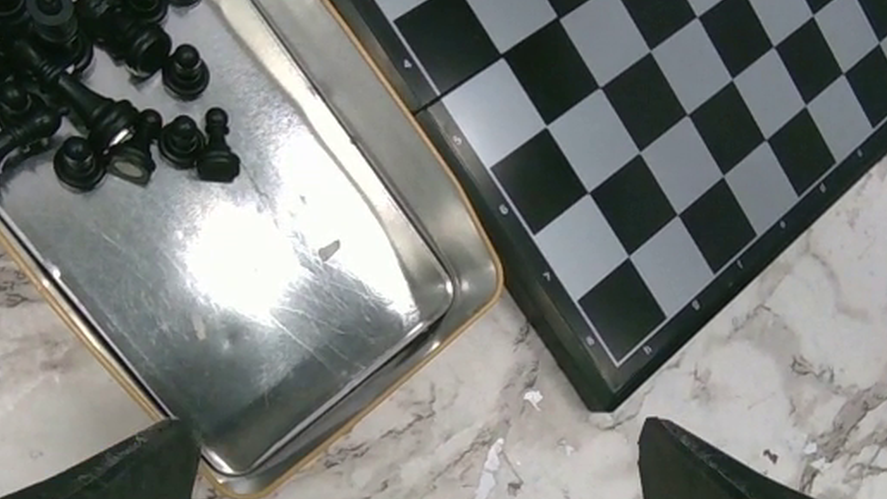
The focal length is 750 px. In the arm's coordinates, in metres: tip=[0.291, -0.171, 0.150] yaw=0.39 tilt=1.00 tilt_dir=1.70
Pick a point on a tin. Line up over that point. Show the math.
Tin: pixel (231, 264)
Spot straight below the gripper: (294, 420)
Offset right in the image ≈ -0.023 m
Offset up in the image ≈ 0.056 m
Image right, in the arm's axes = (cos(yaw), sin(yaw)) = (cos(0.39), sin(0.39)) = (0.925, 0.380)
Image up, in the arm's axes = (-sin(yaw), cos(yaw)) = (-0.380, 0.925)
Move = offset right × image right + offset up × image up = -0.023 × (0.925, 0.380) + 0.056 × (-0.380, 0.925) = (-0.043, 0.043) m
Goal = tip + move = (0.291, -0.171) + (-0.043, 0.043) = (0.248, -0.128) m
Distance to move = √((-0.043)² + 0.043²) = 0.061 m
Already lined up (within 0.02 m)? 0.061 ≥ 0.02, so no
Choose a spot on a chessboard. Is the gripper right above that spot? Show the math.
Chessboard: pixel (679, 92)
Spot straight below the gripper: (294, 420)
Offset right in the image ≈ 0.160 m
Offset up in the image ≈ 0.140 m
Image right, in the arm's axes = (cos(yaw), sin(yaw)) = (cos(0.39), sin(0.39)) = (0.925, 0.380)
Image up, in the arm's axes = (-sin(yaw), cos(yaw)) = (-0.380, 0.925)
Move = offset right × image right + offset up × image up = 0.160 × (0.925, 0.380) + 0.140 × (-0.380, 0.925) = (0.095, 0.190) m
Goal = tip + move = (0.291, -0.171) + (0.095, 0.190) = (0.386, 0.019) m
Distance to move = √(0.095² + 0.190²) = 0.212 m
Lined up (within 0.02 m)? 0.212 ≥ 0.02, so no
